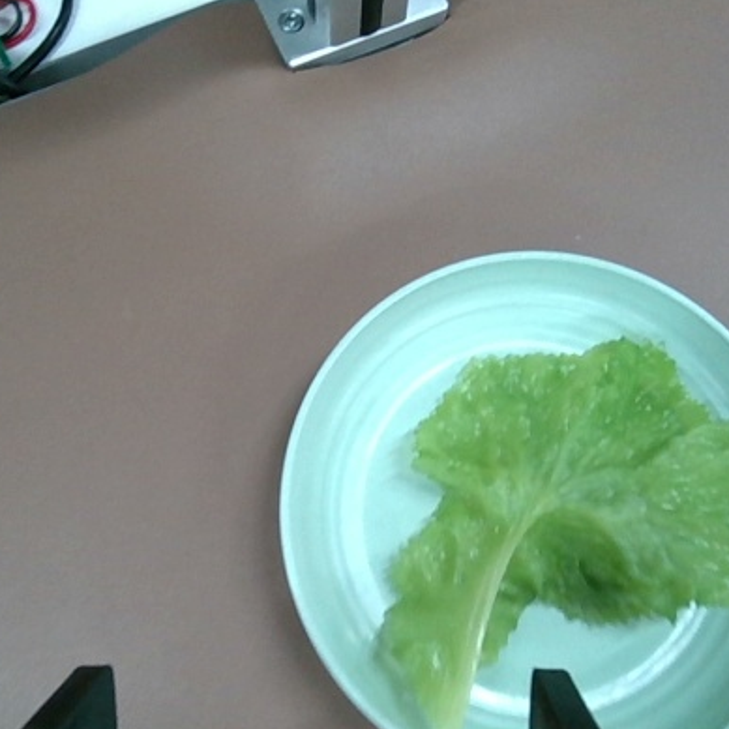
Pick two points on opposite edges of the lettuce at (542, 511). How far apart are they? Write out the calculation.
True span ≈ 14.0 cm
Edges: (392, 587), (722, 421)
Span in the image = √((722 − 392)² + (587 − 421)²) = 369 px
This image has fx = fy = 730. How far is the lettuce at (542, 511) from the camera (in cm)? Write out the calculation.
Depth = focal length × true span ÷ span in the image = 730 × 14.0 ÷ 369 = 27.7 cm
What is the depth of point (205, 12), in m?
0.33
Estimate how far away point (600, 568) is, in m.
0.27
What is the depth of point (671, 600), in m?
0.25
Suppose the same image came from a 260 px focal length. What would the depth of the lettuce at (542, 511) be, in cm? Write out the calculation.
Depth = focal length × true span ÷ span in the image = 260 × 14.0 ÷ 369 = 9.9 cm
